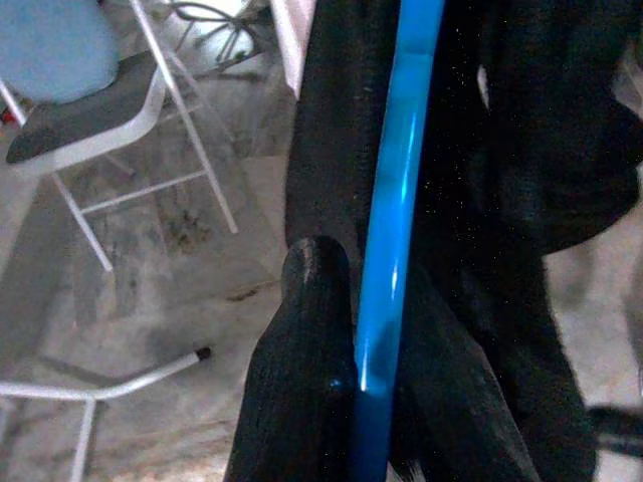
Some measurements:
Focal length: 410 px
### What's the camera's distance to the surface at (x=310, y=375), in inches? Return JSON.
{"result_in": 2.4}

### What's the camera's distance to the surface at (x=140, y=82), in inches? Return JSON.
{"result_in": 36.2}

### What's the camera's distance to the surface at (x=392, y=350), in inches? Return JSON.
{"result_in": 2.4}

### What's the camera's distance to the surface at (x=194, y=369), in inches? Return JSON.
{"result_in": 35.6}

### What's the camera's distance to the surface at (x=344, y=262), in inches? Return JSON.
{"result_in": 3.5}

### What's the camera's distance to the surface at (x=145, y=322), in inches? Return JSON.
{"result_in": 39.7}

